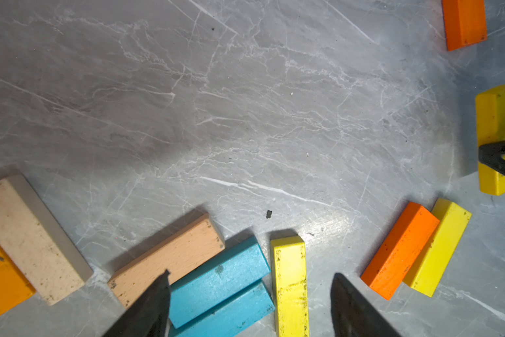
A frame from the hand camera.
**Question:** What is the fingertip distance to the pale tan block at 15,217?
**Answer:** 175mm

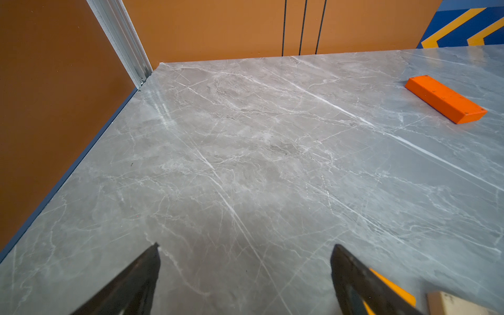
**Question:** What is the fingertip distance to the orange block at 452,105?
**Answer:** 308mm

